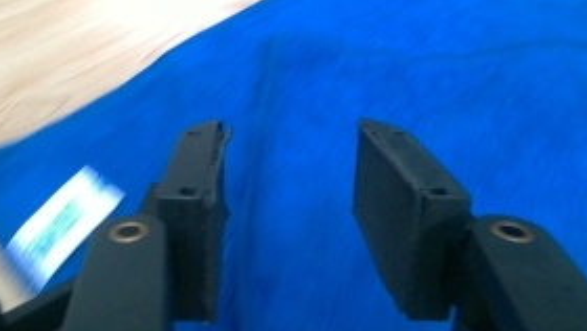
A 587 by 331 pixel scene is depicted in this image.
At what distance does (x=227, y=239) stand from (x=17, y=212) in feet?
0.24

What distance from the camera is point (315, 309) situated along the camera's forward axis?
14.8cm

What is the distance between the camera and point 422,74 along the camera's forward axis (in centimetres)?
20.7

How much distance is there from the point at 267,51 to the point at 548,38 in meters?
0.14

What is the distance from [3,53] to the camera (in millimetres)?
187

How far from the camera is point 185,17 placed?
0.21 m

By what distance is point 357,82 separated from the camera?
7.88 inches

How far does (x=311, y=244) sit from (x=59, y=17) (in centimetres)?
16.0

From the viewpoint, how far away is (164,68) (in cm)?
19.2

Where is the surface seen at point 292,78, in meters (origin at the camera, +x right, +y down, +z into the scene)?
(-0.001, -0.038, 0.197)

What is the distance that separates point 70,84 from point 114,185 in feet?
0.18

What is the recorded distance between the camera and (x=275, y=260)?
0.15 metres

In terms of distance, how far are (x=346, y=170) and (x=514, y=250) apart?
0.11 metres

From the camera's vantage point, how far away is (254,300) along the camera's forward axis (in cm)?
14.7

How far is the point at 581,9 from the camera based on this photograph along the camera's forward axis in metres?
0.24

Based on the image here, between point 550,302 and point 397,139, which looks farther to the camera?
point 397,139

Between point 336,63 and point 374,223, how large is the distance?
0.12 metres

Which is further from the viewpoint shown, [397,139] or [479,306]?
[397,139]

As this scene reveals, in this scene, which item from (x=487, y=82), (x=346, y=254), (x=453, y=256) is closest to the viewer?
(x=453, y=256)

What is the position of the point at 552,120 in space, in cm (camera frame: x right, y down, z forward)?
(10.7, -1.9, 20.1)

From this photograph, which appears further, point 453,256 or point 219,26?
point 219,26

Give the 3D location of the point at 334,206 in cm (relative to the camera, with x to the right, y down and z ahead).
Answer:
(1.4, 1.4, 16.7)

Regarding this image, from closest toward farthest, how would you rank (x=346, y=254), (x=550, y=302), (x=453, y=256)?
(x=550, y=302), (x=453, y=256), (x=346, y=254)
